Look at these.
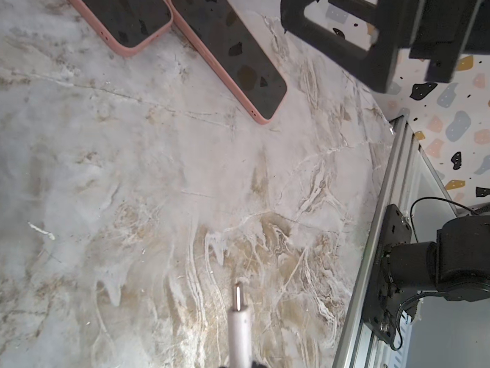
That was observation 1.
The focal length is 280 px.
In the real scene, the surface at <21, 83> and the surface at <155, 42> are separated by 11.7 cm, point to point.
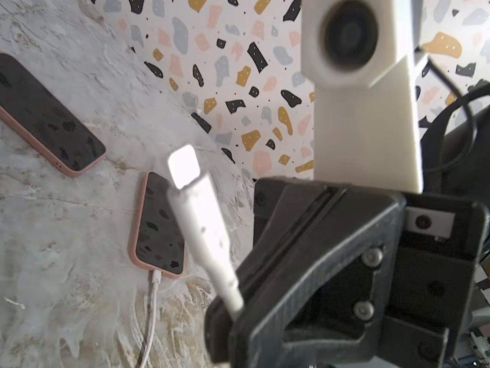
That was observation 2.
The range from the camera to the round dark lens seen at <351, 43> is 11.4 cm.
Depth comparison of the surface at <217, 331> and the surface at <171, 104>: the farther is the surface at <171, 104>.
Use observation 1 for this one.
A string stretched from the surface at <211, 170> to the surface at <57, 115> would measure 12.6 cm.
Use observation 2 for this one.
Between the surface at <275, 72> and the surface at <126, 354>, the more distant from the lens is the surface at <275, 72>.
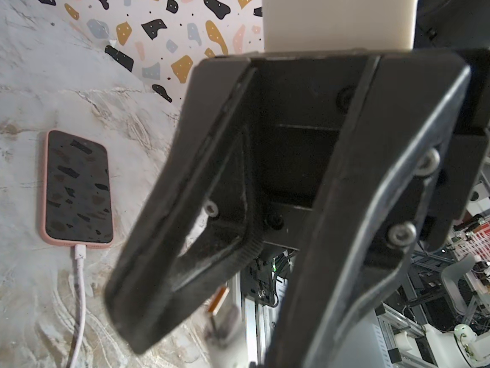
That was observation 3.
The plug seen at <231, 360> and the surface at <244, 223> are 5.0 cm apart.
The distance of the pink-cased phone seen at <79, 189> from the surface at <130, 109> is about 20.9 cm.
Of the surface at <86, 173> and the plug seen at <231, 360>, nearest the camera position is the plug seen at <231, 360>.
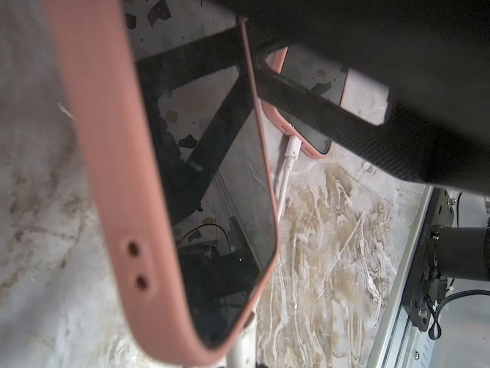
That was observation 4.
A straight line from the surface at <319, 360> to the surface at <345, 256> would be 8.7 cm long.
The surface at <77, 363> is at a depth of 11.6 cm.
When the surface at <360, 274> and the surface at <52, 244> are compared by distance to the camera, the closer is the surface at <52, 244>.
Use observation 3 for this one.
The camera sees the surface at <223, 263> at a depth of 8.8 cm.
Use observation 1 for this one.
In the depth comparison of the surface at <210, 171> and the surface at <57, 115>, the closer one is the surface at <57, 115>.
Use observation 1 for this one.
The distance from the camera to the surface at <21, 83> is 19.9 cm.
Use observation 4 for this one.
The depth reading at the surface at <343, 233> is 25.9 cm.
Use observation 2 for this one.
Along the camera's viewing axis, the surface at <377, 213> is 10.5 cm out.
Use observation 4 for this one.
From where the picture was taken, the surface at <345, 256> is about 25.9 cm away.
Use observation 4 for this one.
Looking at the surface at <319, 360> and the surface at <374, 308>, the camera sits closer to the surface at <319, 360>.
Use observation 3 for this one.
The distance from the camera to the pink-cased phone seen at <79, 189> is 34.3 cm.
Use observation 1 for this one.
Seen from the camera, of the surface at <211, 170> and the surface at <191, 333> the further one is the surface at <211, 170>.
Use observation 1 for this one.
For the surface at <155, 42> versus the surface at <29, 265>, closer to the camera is the surface at <29, 265>.
